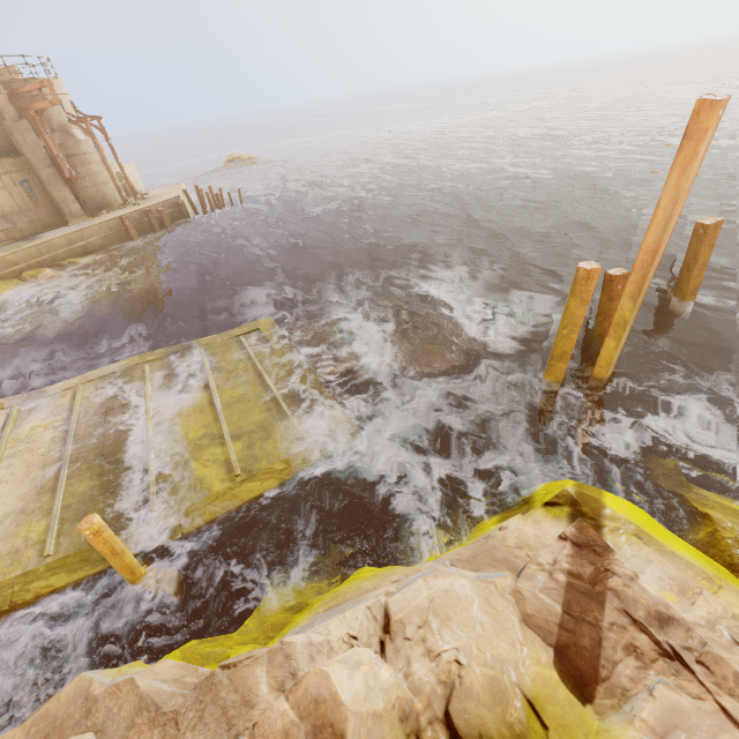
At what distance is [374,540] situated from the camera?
6.96m

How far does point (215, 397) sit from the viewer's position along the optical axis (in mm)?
9570

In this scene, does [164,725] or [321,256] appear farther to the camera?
[321,256]

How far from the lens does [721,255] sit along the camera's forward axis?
14141 mm

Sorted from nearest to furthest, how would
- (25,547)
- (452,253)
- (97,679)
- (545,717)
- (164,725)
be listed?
1. (545,717)
2. (164,725)
3. (97,679)
4. (25,547)
5. (452,253)

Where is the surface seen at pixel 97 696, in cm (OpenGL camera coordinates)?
(-279, -336, -379)

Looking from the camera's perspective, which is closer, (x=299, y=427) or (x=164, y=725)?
(x=164, y=725)

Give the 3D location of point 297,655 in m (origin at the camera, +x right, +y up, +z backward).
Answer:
(-0.72, -2.84, -3.67)

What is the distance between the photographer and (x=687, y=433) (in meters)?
7.98

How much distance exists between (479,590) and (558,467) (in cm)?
441

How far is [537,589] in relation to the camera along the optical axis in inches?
163

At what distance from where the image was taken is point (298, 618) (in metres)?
5.09

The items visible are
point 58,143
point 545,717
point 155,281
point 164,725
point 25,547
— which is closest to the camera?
point 545,717

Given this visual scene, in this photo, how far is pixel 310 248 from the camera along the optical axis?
20797 millimetres

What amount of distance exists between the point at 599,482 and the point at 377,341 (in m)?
6.79

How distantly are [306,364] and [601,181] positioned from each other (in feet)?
81.5

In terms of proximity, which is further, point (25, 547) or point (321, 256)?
point (321, 256)

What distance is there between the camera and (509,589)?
13.9 ft

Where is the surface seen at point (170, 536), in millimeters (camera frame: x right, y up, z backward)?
(-3542, -2967, -6570)

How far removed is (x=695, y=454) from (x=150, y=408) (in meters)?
12.4

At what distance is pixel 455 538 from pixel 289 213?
27346 mm

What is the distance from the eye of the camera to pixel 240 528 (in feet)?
23.8

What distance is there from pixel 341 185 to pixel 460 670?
3633cm
